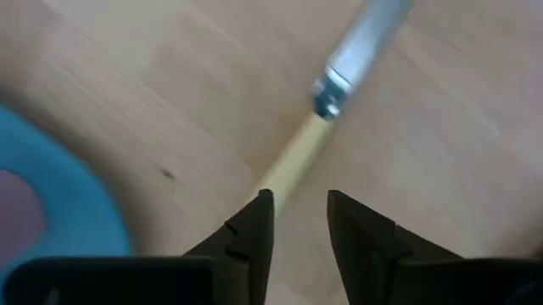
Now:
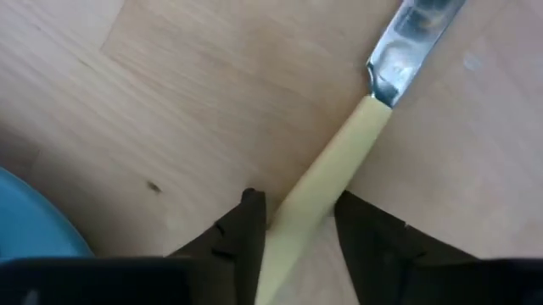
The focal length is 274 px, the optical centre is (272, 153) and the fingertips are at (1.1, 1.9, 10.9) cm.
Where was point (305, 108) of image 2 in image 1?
[272, 122]
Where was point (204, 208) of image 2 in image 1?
[203, 191]
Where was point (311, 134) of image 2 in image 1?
[277, 138]
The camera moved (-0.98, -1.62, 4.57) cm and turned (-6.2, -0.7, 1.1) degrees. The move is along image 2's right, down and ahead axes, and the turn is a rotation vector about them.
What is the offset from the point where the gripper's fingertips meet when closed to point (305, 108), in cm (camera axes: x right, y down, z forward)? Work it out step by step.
Match in image 1: (272, 122)
Lens distortion: small
Without the rotation = (272, 122) rotated by (6.2, 0.7, -1.1) degrees = (274, 91)
Shift in x = 274 - 305 = -31 px
Pixels from centre = 274 - 272 = 2 px
Depth = (focal length * move right - pixels from centre * move ahead) / shift = (274 * (-0.98) - 2 * 4.57) / (-31) = (-268.52 - 9.14) / (-31) = -277.66 / (-31) = 9.0 cm
Right of the camera = (x - centre x) * depth / focal length = (305 - 272) * 9.0 / 274 = 1.1 cm
Down from the camera = (y - centre y) * depth / focal length = (108 - 153) * 9.0 / 274 = -1.5 cm
From the fingertips = (right, down, depth) - fingertips = (1.1, -1.5, 9.0) - (1.1, 1.9, 10.9) = (0.0, -3.4, -1.9) cm
Between the fingers? no
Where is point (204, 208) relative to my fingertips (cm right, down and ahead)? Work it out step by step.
Match in image 1: (203, 191)
Lens distortion: small
Without the rotation = (203, 191) rotated by (6.2, 0.7, -1.1) degrees = (208, 162)
Shift in y = 162 - 208 = -46 px
Pixels from centre = 162 - 153 = 9 px
Depth = (focal length * move down - pixels from centre * move ahead) / shift = (274 * (-1.62) - 9 * 4.57) / (-46) = (-443.88 - 41.13) / (-46) = -485.01 / (-46) = 10.5 cm
Right of the camera = (x - centre x) * depth / focal length = (204 - 272) * 10.5 / 274 = -2.6 cm
Down from the camera = (y - centre y) * depth / focal length = (208 - 153) * 10.5 / 274 = 2.1 cm
From the fingertips = (right, down, depth) - fingertips = (-2.6, 2.1, 10.5) - (1.1, 1.9, 10.9) = (-3.7, 0.2, -0.4) cm
Between the fingers? maybe
